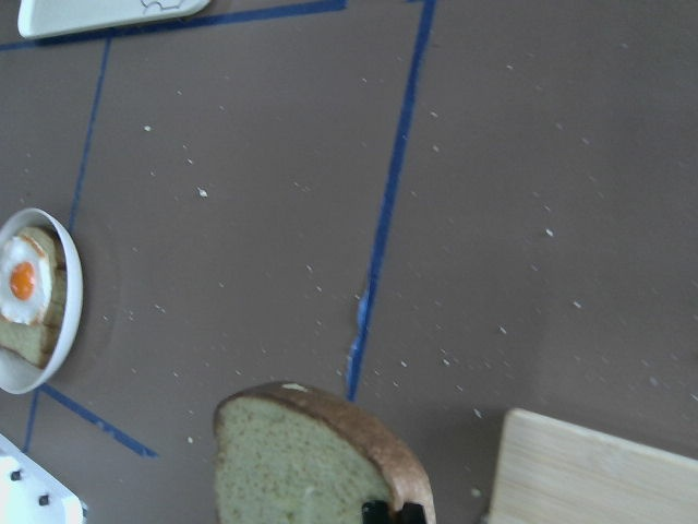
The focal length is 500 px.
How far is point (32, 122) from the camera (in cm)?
64.5
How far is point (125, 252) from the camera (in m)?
0.51
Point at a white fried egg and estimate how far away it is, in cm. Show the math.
Pixel: (25, 270)
Endpoints: (26, 236), (26, 323)
Apparent span = 323 - 236 = 87 px
Real span ~ 9.4 cm
Distance from the camera = focal length * real span / apparent span = 500 * 9.4 / 87 = 54.0 cm
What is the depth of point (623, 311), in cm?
26.9
